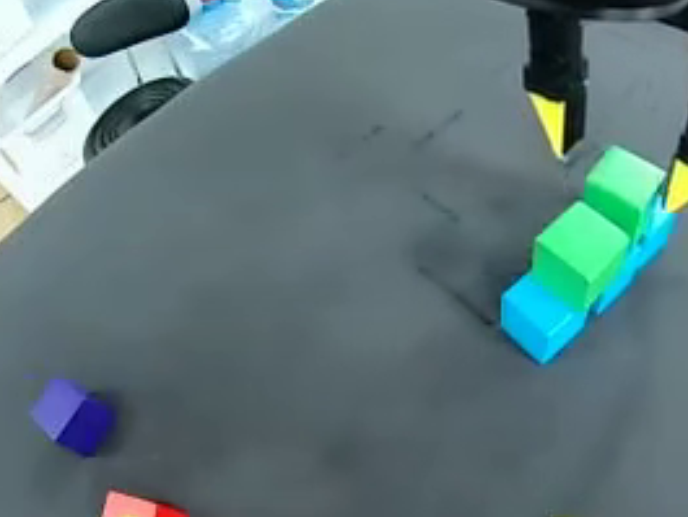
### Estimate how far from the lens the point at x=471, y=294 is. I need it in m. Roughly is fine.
0.27 m

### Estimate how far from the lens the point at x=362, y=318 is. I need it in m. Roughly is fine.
0.28 m

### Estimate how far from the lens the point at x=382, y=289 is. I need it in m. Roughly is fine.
0.29 m

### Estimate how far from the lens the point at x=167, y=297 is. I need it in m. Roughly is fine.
0.32 m

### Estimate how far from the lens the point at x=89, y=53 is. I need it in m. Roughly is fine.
1.11 m

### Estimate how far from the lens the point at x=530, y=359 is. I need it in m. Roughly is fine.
0.25 m

